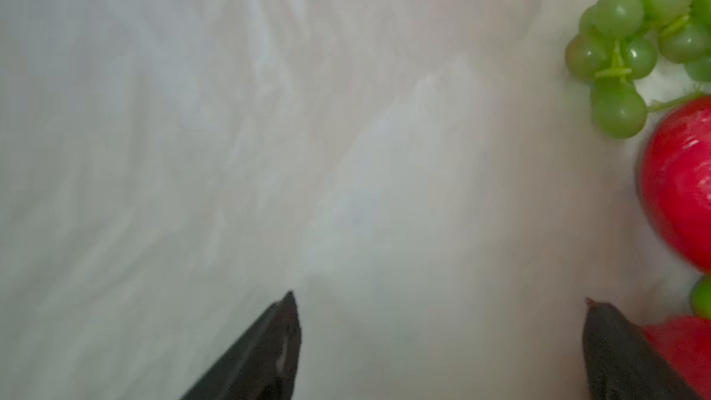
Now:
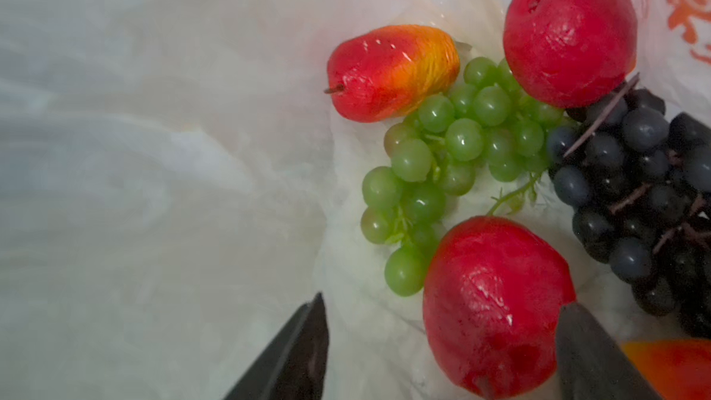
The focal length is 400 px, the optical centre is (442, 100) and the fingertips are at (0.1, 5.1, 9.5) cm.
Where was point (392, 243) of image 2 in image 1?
[601, 77]
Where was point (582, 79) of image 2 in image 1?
out of view
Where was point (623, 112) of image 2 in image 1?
out of view
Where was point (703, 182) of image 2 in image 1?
out of view
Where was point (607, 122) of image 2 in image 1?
out of view
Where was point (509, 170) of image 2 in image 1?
out of view
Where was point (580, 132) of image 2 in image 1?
out of view
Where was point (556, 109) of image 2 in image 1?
out of view
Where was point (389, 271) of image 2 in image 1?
[594, 100]
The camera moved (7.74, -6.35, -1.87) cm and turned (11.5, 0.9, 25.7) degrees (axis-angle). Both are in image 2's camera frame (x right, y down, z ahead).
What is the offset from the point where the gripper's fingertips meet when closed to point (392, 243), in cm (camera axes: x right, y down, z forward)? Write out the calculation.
In image 1: (601, 77)
Lens distortion: small
With the camera's turn undone = (601, 77) rotated by (-11.5, -0.9, -25.7) degrees = (585, 90)
Disparity in x = 585 - 392 = 193 px
Pixels from centre = 585 - 442 = 143 px
Depth = (focal length · move right - pixels from centre · move ahead) / disparity = (400 · 7.74 - 143 · (-1.87)) / 193 = (3096 - (-267.41)) / 193 = 3363.41 / 193 = 17.4 cm
Right of the camera ≈ -2.2 cm
Down from the camera ≈ 5.8 cm
From the fingertips = (right, down, depth) - fingertips = (-2.2, 5.8, 17.4) - (0.1, 5.1, 9.5) = (-2.3, 0.7, 7.9) cm
Is that point where the fingertips would close? no
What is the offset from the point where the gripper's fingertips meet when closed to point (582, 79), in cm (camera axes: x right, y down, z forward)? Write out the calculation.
In image 1: out of view, so can't triangulate
Depth by eye ≈ 16.9 cm
Right of the camera = (x - centre x) · depth / focal length = (582 - 442) · 16.9 / 400 = 5.9 cm
Down from the camera = (y - centre y) · depth / focal length = (79 - 100) · 16.9 / 400 = -0.9 cm
From the fingertips = (right, down, depth) - fingertips = (5.9, -0.9, 16.9) - (0.1, 5.1, 9.5) = (5.8, -6.0, 7.4) cm
Is that point where the fingertips would close? no
